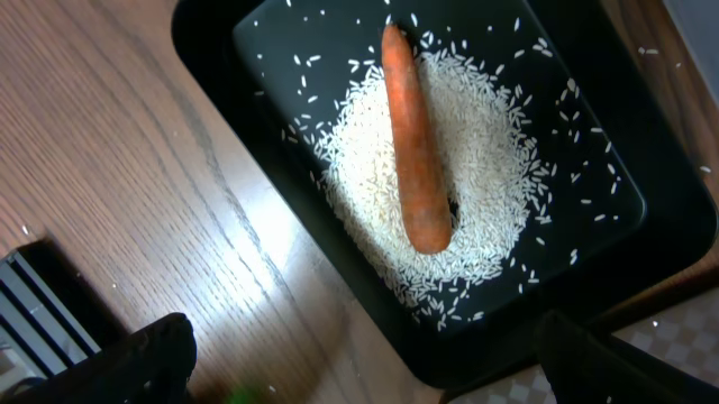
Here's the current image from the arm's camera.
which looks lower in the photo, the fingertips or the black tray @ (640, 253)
the fingertips

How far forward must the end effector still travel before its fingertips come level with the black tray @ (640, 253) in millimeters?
112

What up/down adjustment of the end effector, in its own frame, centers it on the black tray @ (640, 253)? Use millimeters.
down 51

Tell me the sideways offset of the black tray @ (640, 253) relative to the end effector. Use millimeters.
right 169

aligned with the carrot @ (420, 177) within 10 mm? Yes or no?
no

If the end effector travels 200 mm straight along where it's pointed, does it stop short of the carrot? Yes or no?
no

